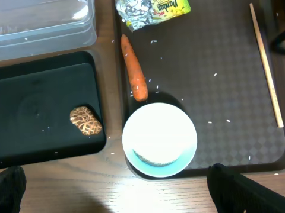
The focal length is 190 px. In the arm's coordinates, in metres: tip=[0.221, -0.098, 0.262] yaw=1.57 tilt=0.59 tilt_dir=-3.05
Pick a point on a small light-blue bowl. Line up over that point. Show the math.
Small light-blue bowl: pixel (160, 139)
Going straight down, the gripper lands at: (123, 144)
Error right in the image ≈ 0.064 m
Error up in the image ≈ 0.008 m
Image right, in the arm's axes = (cos(yaw), sin(yaw)) = (cos(1.57), sin(1.57)) = (0.001, 1.000)
Image up, in the arm's axes = (-sin(yaw), cos(yaw)) = (-1.000, 0.001)
Move = error right * image right + error up * image up = 0.064 * (0.001, 1.000) + 0.008 * (-1.000, 0.001) = (-0.008, 0.064) m
Goal = tip + move = (0.221, -0.098) + (-0.008, 0.064) = (0.213, -0.034) m
Length of the move = sqrt((-0.008)^2 + 0.064^2) = 0.064 m
Lined up before the move (within 0.02 m)? 0.064 >= 0.02, so no
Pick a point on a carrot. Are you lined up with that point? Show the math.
Carrot: pixel (134, 68)
Going straight down, the gripper lands at: (123, 144)
Error right in the image ≈ 0.019 m
Error up in the image ≈ 0.136 m
Image right, in the arm's axes = (cos(yaw), sin(yaw)) = (cos(1.57), sin(1.57)) = (0.001, 1.000)
Image up, in the arm's axes = (-sin(yaw), cos(yaw)) = (-1.000, 0.001)
Move = error right * image right + error up * image up = 0.019 * (0.001, 1.000) + 0.136 * (-1.000, 0.001) = (-0.136, 0.019) m
Goal = tip + move = (0.221, -0.098) + (-0.136, 0.019) = (0.085, -0.079) m
Length of the move = sqrt((-0.136)^2 + 0.019^2) = 0.137 m
Lined up (within 0.02 m)? 0.137 >= 0.02, so no
